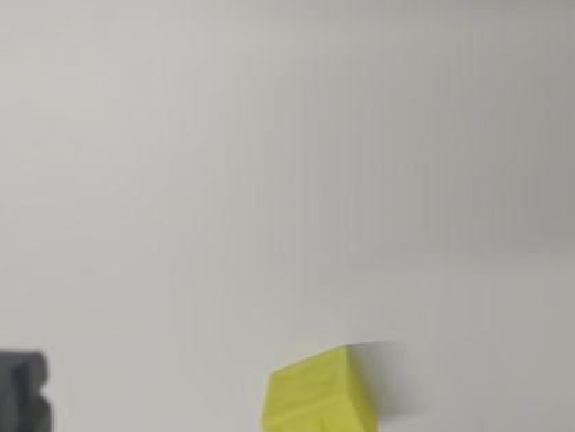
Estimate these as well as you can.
Between the spot at (374,167) and the spot at (62,424), the greater distance from the camera belongs to the spot at (62,424).
The yellow cube at pixel (320,421) appears at a camera distance of 408 millimetres.
The segment joining the yellow cube at pixel (320,421) and the spot at (298,394) has a length of 22 millimetres.
